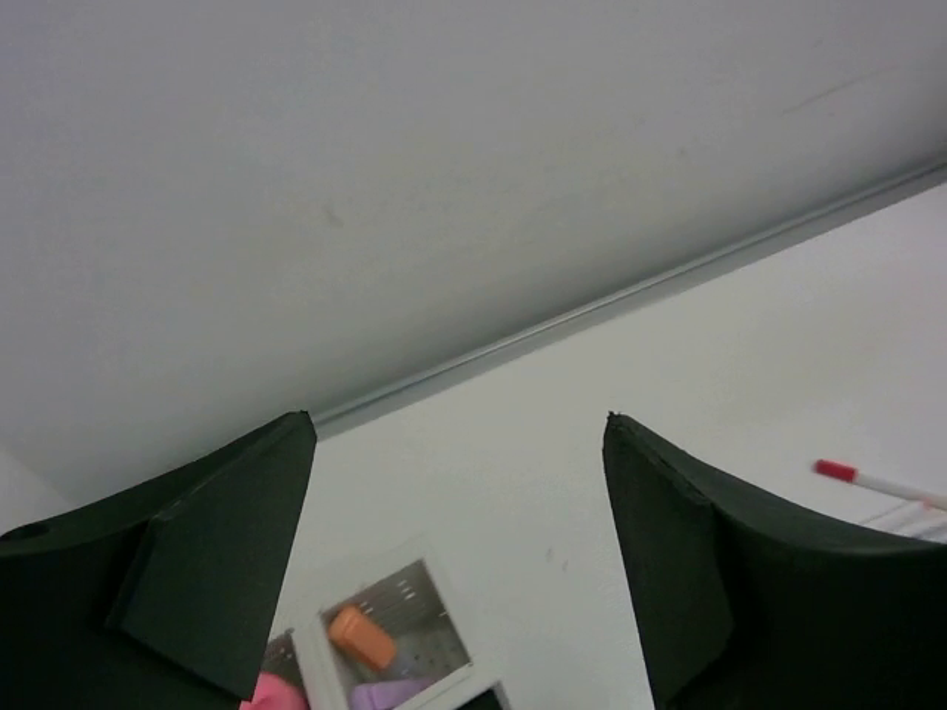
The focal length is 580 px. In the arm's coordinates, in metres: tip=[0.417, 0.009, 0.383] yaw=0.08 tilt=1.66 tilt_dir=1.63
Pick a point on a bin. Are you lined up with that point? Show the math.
Bin: at (314, 651)
Going straight down, the gripper lands: below the picture
Offset right in the picture ≈ -0.135 m
Offset up in the picture ≈ 0.031 m
Picture right, in the arm's axes = (cos(yaw), sin(yaw)) = (cos(0.08), sin(0.08)) = (0.997, 0.080)
Picture up, in the arm's axes = (-sin(yaw), cos(yaw)) = (-0.080, 0.997)
Move = offset right · picture right + offset up · picture up = -0.135 · (0.997, 0.080) + 0.031 · (-0.080, 0.997) = (-0.137, 0.020) m
Goal = tip + move = (0.417, 0.009) + (-0.137, 0.020) = (0.280, 0.029) m
Distance to move = √((-0.137)² + 0.020²) = 0.138 m
Lined up (within 0.02 m)? 0.138 ≥ 0.02, so no
